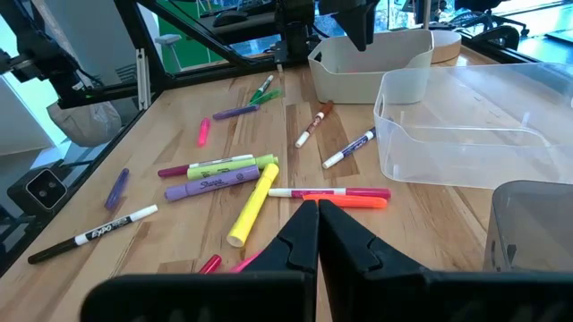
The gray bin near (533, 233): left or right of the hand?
right
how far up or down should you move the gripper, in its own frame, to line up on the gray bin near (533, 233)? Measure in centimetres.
down by 5.0
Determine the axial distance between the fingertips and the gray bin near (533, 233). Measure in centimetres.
5.7
